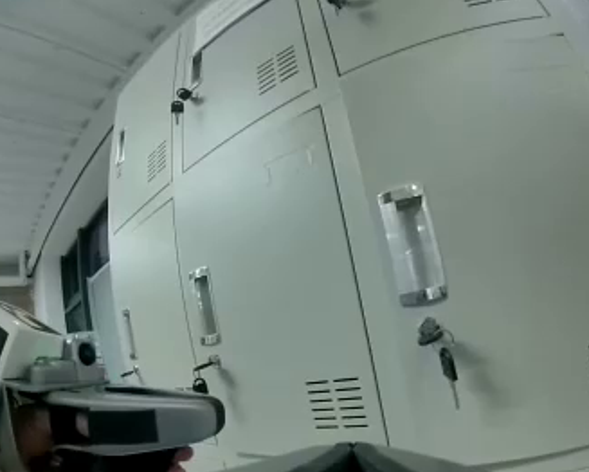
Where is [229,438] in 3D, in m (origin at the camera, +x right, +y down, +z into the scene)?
(-0.112, 0.296, 0.340)

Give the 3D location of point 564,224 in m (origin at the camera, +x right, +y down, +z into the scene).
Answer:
(0.229, -0.026, 0.171)

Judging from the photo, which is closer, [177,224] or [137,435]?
[137,435]

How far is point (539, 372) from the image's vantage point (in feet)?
0.514

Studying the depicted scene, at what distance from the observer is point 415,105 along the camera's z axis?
269 millimetres

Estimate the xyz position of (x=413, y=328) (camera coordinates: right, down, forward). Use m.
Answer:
(0.111, 0.085, 0.229)

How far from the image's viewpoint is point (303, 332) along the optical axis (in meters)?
0.294

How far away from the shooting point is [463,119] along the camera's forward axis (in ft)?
0.781

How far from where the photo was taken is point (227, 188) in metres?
0.399

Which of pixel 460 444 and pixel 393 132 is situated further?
pixel 393 132

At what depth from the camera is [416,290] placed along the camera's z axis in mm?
234

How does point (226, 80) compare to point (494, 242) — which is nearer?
point (494, 242)

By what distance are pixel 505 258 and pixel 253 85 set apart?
0.406 metres

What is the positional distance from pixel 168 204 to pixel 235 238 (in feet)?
0.626

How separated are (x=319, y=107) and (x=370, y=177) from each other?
12.1cm

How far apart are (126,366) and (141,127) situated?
0.536 meters

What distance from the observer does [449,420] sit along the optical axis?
7.48 inches

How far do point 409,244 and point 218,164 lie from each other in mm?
303

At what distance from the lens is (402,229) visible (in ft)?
0.829

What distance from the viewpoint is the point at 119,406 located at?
123mm

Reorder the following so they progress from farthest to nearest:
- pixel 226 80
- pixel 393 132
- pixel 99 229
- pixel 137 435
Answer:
1. pixel 99 229
2. pixel 226 80
3. pixel 393 132
4. pixel 137 435

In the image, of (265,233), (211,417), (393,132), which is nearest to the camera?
(211,417)

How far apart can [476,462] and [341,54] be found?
0.493m
